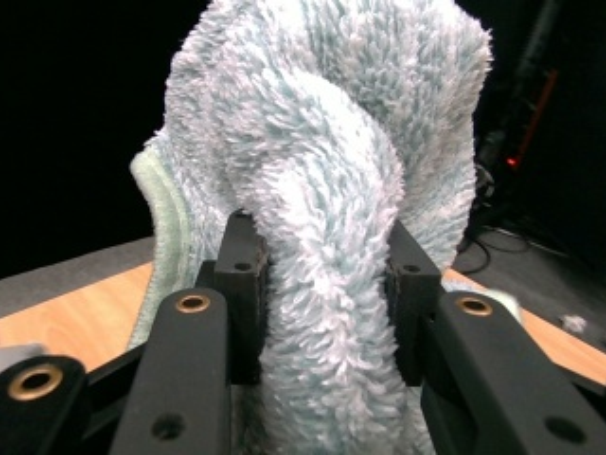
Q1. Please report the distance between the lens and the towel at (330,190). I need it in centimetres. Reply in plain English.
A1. About 8.3 centimetres.

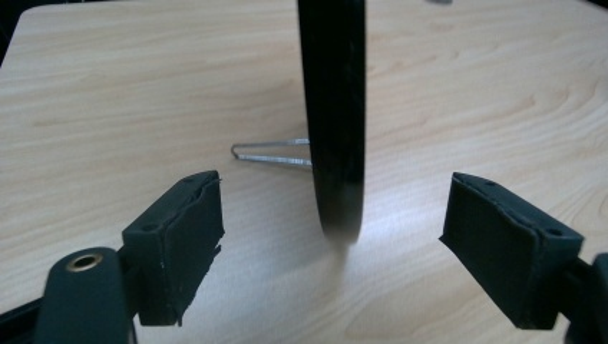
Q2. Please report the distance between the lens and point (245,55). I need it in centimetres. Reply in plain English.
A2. About 32.8 centimetres.

